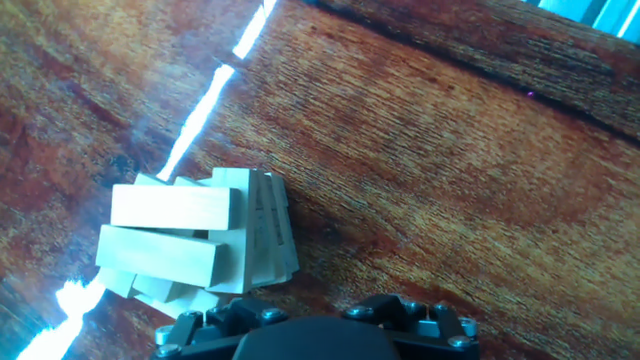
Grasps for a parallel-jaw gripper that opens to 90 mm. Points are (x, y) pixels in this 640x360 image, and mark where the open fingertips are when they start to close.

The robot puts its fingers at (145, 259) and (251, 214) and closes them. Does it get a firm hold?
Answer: No

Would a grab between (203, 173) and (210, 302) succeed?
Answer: Yes

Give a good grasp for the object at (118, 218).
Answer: [[190, 170], [197, 296]]

